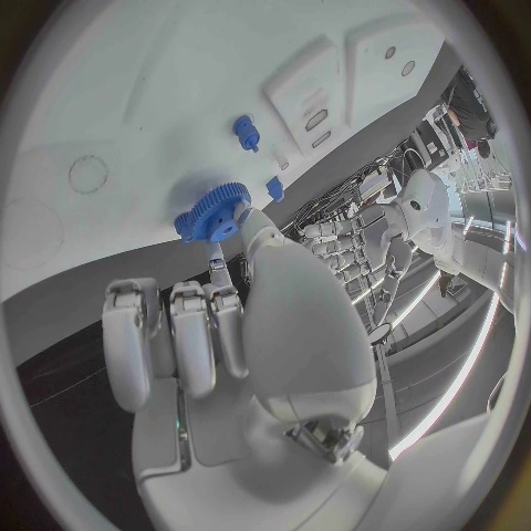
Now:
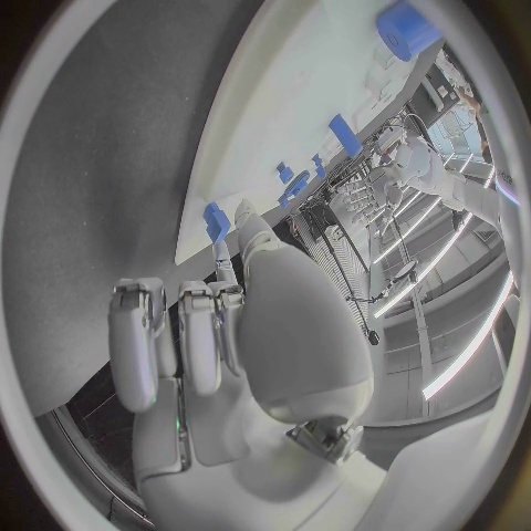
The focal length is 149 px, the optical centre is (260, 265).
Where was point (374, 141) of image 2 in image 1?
[358, 183]
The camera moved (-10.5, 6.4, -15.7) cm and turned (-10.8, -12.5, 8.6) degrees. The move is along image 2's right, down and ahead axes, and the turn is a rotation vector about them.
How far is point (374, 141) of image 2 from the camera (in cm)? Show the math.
Match in image 1: (358, 183)
Lens distortion: too large to triangulate
Estimated depth ≈ 49.1 cm
